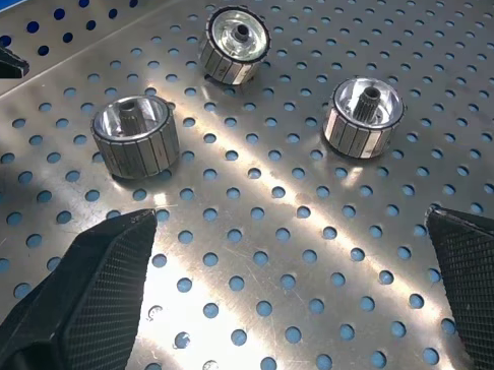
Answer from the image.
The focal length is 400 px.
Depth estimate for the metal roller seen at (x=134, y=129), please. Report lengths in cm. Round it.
19 cm

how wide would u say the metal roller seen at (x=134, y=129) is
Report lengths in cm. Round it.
4 cm

